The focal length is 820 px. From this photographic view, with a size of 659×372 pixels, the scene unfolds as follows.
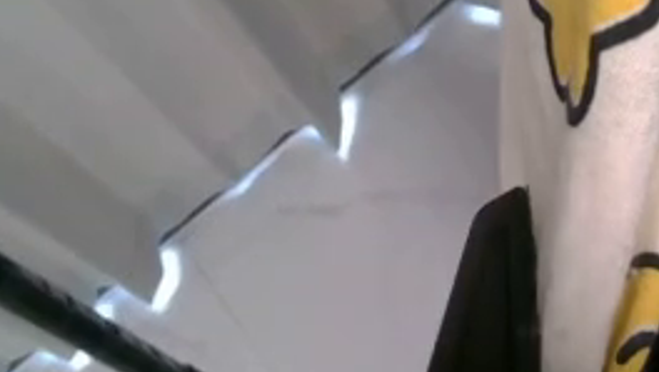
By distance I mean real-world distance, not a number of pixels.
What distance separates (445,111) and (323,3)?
0.28m

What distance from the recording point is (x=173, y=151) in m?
1.46

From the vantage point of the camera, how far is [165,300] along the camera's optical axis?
1.48 meters

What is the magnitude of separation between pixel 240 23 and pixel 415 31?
39.9 cm

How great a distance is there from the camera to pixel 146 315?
1483 mm

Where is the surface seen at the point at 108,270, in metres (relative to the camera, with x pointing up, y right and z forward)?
(-0.144, -0.357, 1.417)

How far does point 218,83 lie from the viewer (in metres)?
1.43

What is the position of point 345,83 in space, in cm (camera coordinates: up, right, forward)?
(19.2, 3.8, 157.5)

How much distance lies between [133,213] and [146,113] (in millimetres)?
198

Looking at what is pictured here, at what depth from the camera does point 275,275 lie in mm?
1419

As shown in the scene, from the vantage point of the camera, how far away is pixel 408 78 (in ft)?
5.06

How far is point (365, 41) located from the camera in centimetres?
155.4

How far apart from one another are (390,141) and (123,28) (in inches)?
18.77

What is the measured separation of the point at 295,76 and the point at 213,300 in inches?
16.29

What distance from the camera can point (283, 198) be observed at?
150.3cm

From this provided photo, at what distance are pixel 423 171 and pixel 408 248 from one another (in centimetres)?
15.2

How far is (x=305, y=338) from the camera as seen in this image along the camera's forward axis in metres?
1.33

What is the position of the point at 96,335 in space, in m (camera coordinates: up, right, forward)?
(-0.113, -0.170, 0.635)
